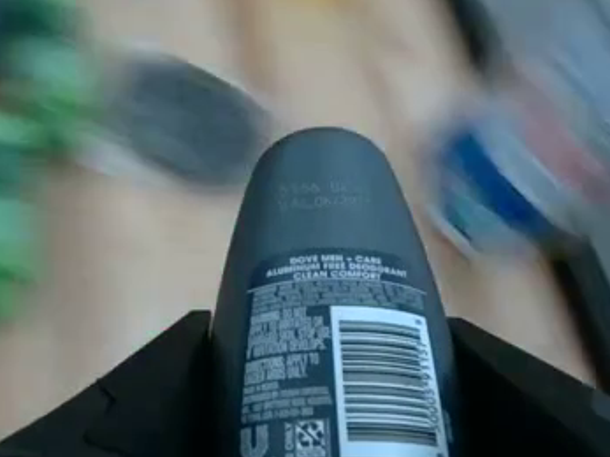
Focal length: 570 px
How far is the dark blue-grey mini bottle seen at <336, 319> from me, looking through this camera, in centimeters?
7.8 cm
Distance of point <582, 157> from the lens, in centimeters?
31.4 cm
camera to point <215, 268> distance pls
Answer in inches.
12.3 in
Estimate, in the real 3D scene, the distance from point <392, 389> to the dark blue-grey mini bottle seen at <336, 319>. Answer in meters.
0.012 m
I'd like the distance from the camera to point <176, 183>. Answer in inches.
12.8 in
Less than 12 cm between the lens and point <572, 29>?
no
